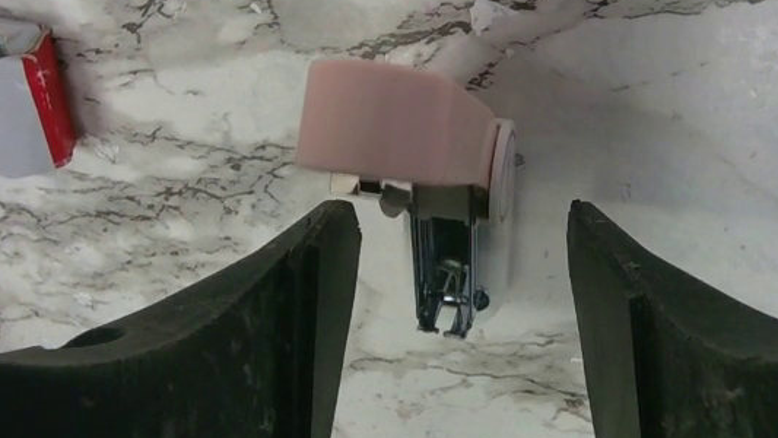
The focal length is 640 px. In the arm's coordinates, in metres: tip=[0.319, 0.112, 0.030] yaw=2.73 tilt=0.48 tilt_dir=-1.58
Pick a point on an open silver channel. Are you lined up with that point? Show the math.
Open silver channel: at (448, 269)
Going straight down, the gripper lands at: (460, 214)
Error right in the image ≈ -0.003 m
Error up in the image ≈ -0.016 m
Image right, in the arm's axes = (cos(yaw), sin(yaw)) = (cos(2.73), sin(2.73)) = (-0.916, 0.400)
Image up, in the arm's axes = (-sin(yaw), cos(yaw)) = (-0.400, -0.916)
Move = error right × image right + error up × image up = -0.003 × (-0.916, 0.400) + (-0.016) × (-0.400, -0.916) = (0.009, 0.013) m
Goal = tip + move = (0.319, 0.112) + (0.009, 0.013) = (0.328, 0.125) m
Length of the move = √(0.009² + 0.013²) = 0.016 m
Lined up (within 0.02 m)? 0.016 < 0.02, so yes
